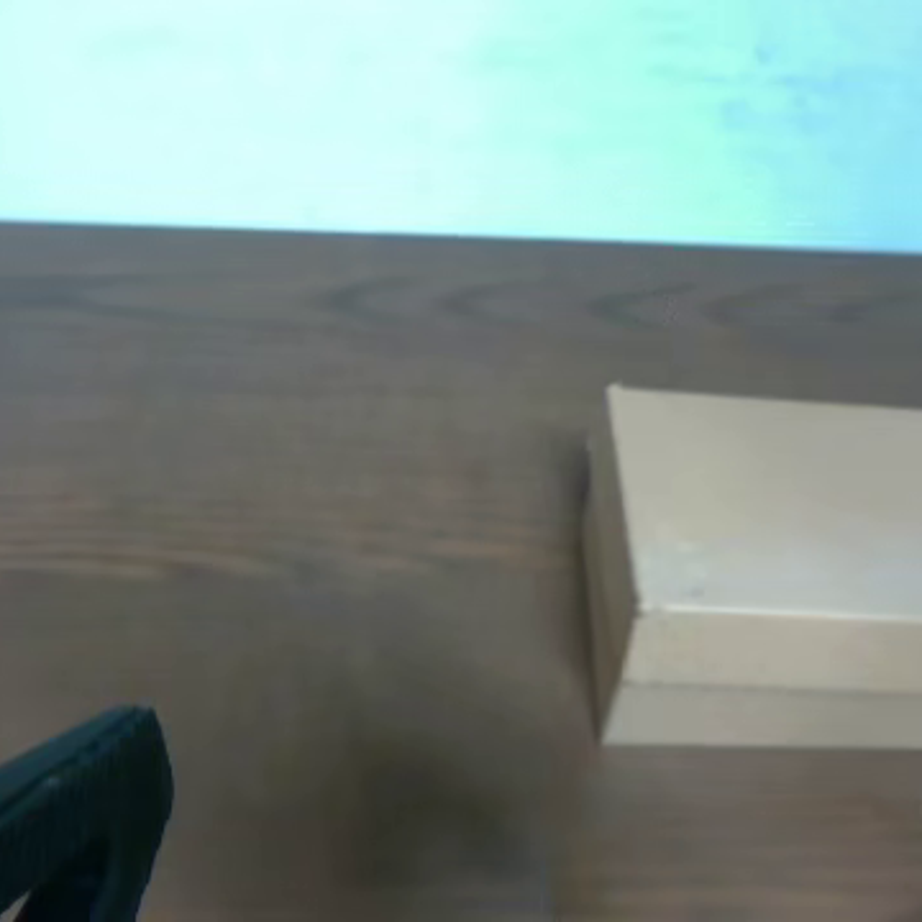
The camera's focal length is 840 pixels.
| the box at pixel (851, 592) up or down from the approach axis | down |
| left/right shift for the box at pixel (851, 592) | right by 11.5 centimeters |
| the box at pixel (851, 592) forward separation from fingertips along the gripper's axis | 18.9 centimeters |
